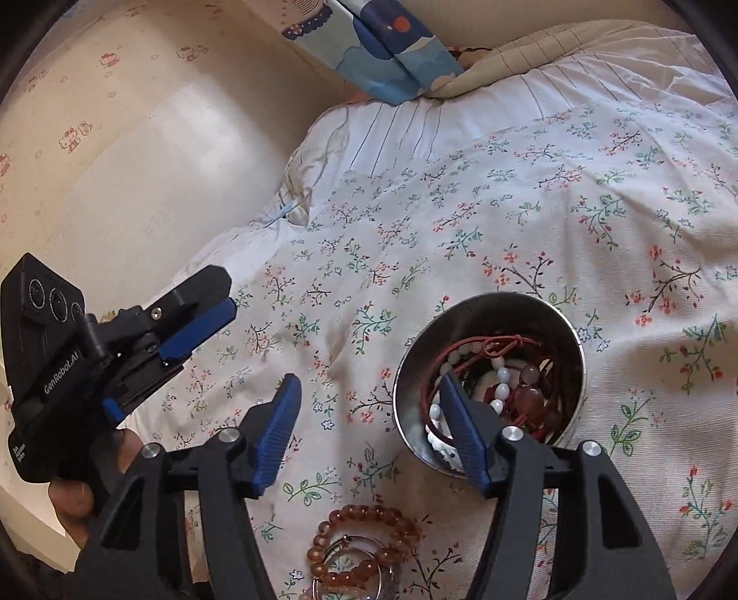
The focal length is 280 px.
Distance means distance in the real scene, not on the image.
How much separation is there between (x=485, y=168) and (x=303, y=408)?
13.96 inches

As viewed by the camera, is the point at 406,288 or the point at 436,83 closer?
the point at 406,288

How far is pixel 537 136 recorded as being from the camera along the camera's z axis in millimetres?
281

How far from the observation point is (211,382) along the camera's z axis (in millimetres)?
350

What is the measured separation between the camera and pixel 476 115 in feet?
1.481

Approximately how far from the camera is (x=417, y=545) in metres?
0.116

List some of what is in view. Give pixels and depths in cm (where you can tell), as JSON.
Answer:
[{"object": "thin silver bangle", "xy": [355, 549]}, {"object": "floral bedspread", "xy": [508, 194], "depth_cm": 23.6}, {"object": "white bead bracelet", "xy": [501, 393]}, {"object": "red cord", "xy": [496, 345]}, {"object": "amber bead bracelet", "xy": [369, 517]}]

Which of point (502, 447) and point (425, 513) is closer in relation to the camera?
point (502, 447)

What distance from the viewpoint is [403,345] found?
0.213 metres

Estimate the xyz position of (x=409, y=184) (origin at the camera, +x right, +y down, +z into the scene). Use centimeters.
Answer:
(6.0, -19.1, 40.3)

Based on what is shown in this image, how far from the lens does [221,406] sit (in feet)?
1.006

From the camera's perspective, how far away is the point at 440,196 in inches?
13.16

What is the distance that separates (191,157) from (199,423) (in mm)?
768

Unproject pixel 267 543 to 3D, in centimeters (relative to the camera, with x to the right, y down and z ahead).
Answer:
(-7.5, 16.9, 14.2)

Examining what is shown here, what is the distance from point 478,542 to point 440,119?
73.9cm

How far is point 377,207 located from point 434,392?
0.325 m

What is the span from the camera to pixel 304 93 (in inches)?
34.05

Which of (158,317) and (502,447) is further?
(158,317)
